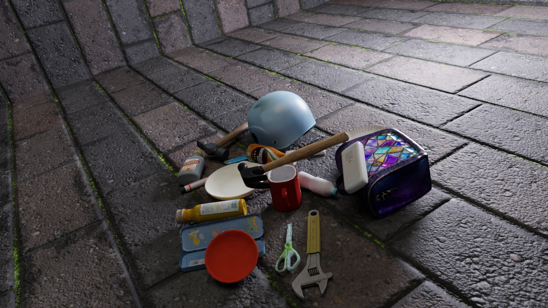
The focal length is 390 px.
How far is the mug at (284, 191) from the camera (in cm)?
104.2
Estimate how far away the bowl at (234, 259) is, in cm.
88.7
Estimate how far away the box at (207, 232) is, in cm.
96.0
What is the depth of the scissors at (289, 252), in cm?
92.0
